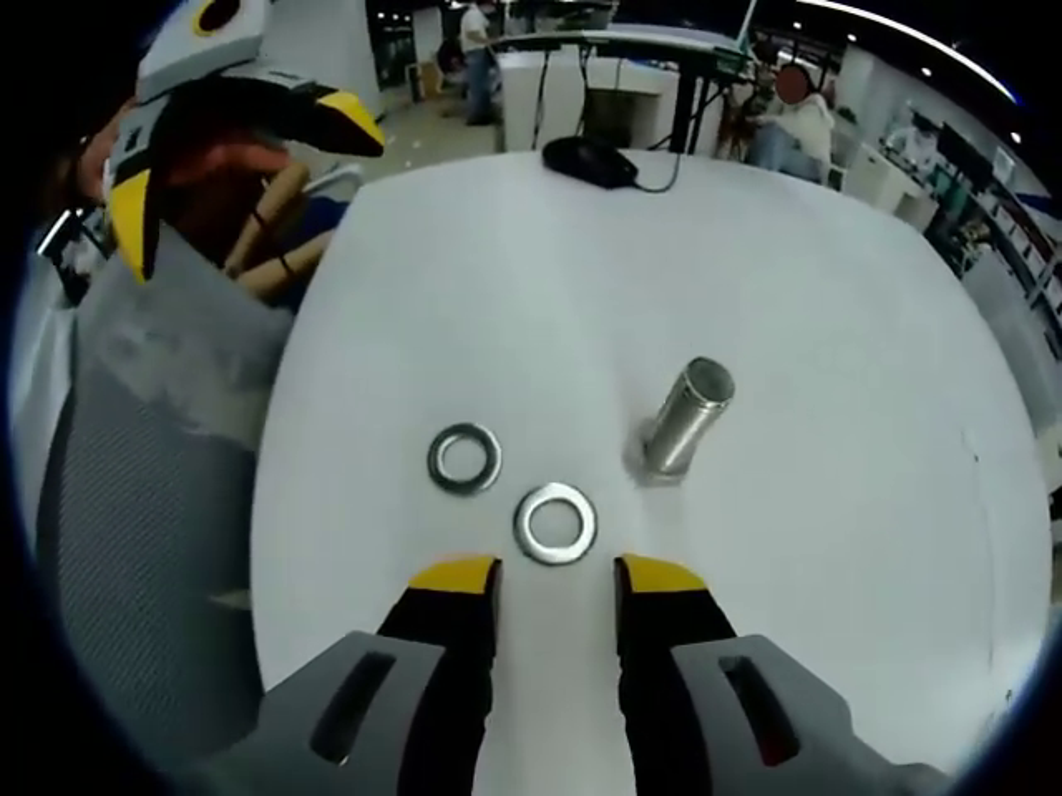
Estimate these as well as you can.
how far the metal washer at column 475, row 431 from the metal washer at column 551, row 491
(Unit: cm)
4.7 cm.
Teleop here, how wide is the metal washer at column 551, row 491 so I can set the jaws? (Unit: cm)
3.5 cm.
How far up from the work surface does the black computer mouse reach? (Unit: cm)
3.3 cm.
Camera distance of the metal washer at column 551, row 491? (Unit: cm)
15.3 cm.
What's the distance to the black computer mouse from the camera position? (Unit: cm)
28.9 cm.
